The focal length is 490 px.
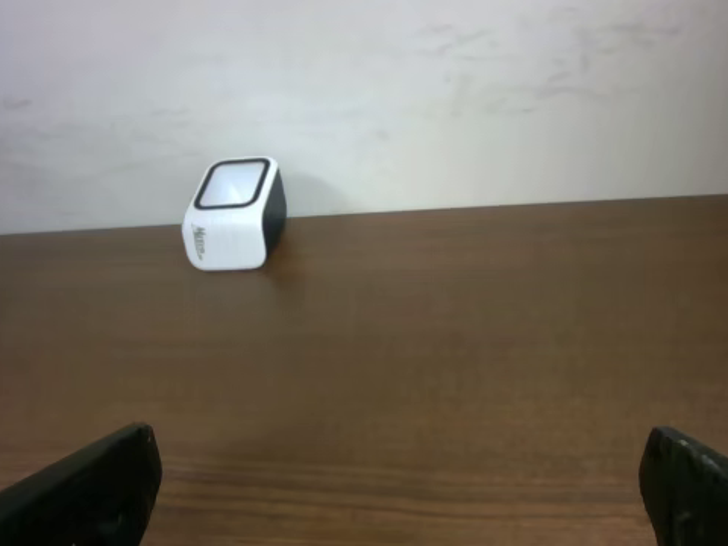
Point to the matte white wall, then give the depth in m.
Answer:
(524, 91), 0.538 m

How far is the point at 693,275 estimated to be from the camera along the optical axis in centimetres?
41.8

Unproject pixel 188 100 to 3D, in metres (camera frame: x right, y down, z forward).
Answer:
(-0.210, -0.208, 0.606)

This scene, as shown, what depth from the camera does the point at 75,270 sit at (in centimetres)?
60.3

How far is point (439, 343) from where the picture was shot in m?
0.386

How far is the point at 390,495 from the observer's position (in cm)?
27.5

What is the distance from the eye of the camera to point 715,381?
30.9 centimetres

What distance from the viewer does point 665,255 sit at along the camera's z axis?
45.3 cm

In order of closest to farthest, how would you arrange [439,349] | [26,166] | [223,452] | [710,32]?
[223,452] → [439,349] → [710,32] → [26,166]

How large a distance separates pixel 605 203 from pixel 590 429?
1.205 feet

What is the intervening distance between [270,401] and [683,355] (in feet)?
0.974

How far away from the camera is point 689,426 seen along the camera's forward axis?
0.924 feet

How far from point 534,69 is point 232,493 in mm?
497

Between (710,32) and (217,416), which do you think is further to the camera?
(710,32)

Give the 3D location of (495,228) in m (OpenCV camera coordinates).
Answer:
(0.151, -0.051, 0.554)

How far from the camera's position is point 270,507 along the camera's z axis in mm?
281

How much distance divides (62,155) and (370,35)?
43.7 cm

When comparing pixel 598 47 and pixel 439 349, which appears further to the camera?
pixel 598 47
